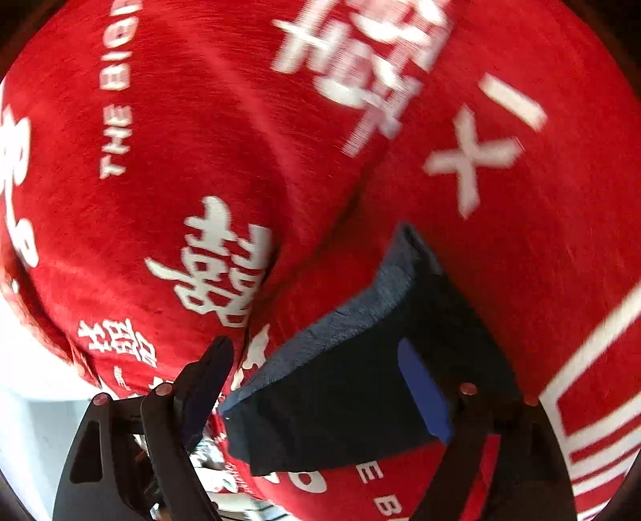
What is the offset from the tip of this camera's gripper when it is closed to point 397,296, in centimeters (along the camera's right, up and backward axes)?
(6.4, 1.6, -5.9)

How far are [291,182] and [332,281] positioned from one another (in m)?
0.109

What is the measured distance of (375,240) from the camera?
0.715 ft

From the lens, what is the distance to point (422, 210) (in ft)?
0.569

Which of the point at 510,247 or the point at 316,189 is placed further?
the point at 316,189

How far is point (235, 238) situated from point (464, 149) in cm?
22.6

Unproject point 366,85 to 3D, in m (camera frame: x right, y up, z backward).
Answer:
(0.041, 0.146, -0.152)

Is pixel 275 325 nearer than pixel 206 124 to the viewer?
No

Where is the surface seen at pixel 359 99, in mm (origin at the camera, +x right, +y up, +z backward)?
(35, 137, -160)

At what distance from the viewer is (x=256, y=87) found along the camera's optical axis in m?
0.151

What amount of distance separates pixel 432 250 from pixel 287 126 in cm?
15.0

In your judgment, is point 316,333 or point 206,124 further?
point 316,333

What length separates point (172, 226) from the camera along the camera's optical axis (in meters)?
0.236

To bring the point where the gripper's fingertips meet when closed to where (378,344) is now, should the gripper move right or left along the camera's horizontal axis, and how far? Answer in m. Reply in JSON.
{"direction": "right", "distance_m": 0.052}

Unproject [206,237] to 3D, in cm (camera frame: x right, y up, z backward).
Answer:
(-11.7, 3.6, -24.7)

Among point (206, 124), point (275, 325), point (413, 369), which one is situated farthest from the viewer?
point (275, 325)

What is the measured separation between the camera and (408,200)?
7.27 inches

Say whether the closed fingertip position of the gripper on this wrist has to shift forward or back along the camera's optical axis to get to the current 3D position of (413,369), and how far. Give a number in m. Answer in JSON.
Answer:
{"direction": "back", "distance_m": 0.036}

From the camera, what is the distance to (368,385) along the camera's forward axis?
0.199 meters

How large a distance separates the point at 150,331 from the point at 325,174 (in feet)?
1.333

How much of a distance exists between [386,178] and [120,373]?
0.984 metres

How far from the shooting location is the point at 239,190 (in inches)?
8.47

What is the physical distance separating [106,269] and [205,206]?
22.2 centimetres

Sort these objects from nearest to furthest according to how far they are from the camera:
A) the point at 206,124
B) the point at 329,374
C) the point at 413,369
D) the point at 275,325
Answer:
the point at 413,369 < the point at 206,124 < the point at 329,374 < the point at 275,325

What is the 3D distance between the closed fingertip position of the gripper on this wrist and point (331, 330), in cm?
11.4

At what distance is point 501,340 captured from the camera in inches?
4.71

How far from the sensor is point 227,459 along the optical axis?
74.4cm
